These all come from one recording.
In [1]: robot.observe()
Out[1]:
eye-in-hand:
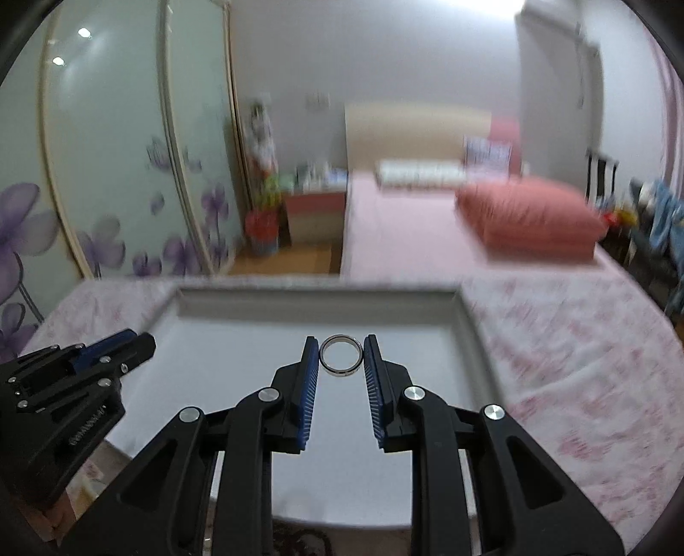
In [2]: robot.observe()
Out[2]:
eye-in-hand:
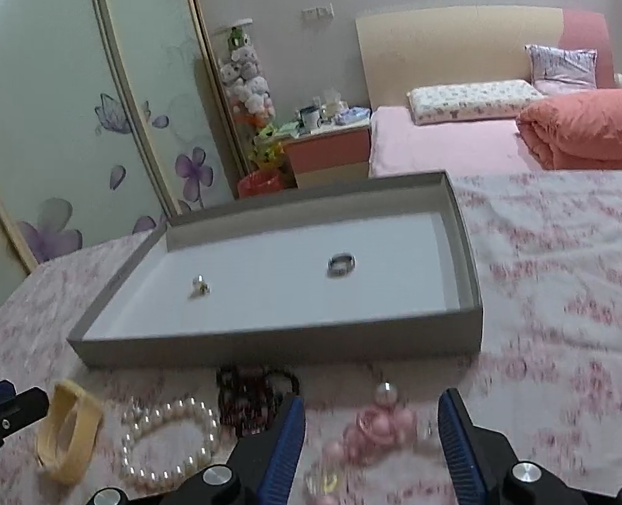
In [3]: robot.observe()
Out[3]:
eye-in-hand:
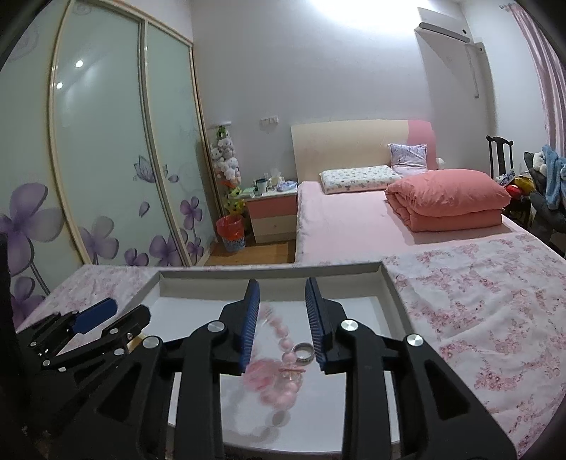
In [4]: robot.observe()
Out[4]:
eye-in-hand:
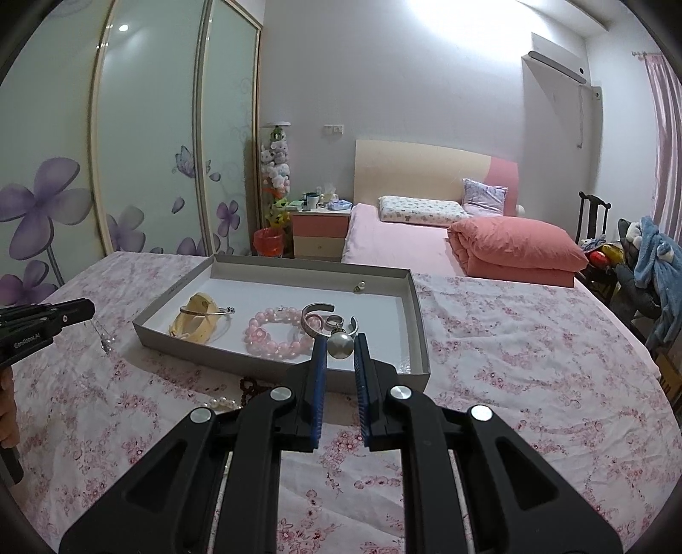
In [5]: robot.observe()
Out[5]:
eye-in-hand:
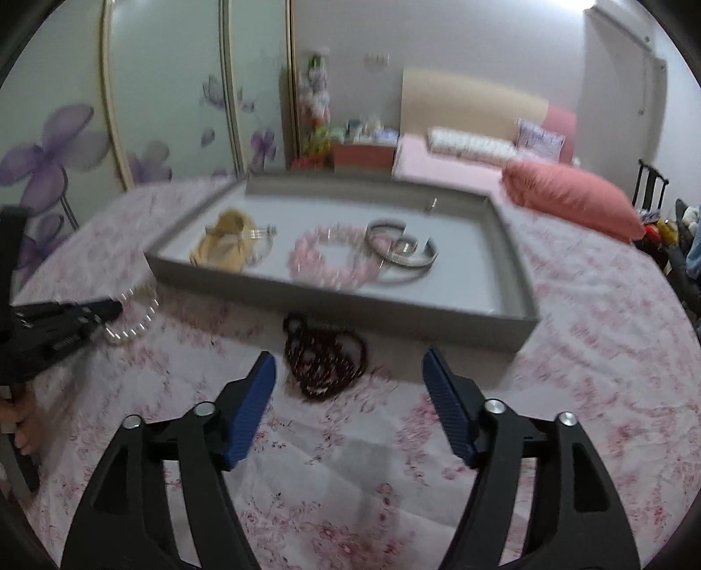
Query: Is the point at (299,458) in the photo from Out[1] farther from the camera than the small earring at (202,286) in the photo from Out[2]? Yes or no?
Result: No.
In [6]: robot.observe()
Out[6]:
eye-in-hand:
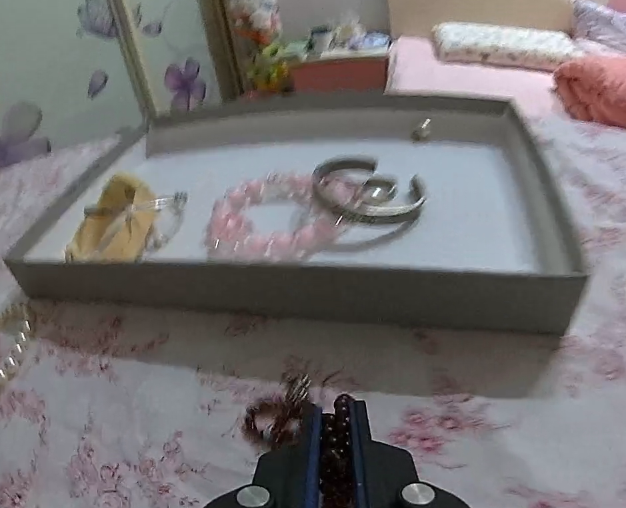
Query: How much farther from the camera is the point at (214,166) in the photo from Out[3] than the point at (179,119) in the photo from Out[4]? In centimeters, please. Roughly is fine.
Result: 89 cm.
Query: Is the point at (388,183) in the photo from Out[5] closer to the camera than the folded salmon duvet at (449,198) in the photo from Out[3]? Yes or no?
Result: Yes.
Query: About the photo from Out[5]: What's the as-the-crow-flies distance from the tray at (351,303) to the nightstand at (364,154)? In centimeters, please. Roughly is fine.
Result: 184 cm.
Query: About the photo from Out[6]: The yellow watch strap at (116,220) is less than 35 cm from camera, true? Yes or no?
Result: Yes.
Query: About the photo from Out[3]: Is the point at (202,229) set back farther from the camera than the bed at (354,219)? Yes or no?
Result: Yes.
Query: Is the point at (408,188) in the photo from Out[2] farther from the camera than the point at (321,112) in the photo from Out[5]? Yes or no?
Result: No.
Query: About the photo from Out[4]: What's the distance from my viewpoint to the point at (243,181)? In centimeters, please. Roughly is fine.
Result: 198 cm.
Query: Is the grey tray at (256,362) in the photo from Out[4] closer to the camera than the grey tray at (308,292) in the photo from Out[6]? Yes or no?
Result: No.
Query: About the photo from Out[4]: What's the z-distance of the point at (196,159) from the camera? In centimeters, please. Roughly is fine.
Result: 133 cm.
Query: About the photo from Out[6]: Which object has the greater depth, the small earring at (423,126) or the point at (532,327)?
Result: The small earring at (423,126).
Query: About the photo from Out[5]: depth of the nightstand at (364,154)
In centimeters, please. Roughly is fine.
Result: 175 cm.
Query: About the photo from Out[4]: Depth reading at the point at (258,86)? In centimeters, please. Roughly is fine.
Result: 182 cm.
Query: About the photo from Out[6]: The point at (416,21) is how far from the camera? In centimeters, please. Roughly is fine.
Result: 179 cm.
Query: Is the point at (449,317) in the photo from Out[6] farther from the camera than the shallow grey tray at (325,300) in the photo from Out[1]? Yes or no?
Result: No.
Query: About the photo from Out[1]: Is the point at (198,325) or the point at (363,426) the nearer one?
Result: The point at (363,426).
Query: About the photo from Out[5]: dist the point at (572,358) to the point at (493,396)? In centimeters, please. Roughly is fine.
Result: 9 cm.
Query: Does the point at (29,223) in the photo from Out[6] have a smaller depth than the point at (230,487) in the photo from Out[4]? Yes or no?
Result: No.
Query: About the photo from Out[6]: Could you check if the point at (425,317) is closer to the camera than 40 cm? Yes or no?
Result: Yes.
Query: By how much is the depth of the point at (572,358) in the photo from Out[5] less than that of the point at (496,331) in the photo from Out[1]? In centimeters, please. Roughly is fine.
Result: 8 cm.
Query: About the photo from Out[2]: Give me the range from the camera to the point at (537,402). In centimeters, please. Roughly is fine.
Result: 16 cm.
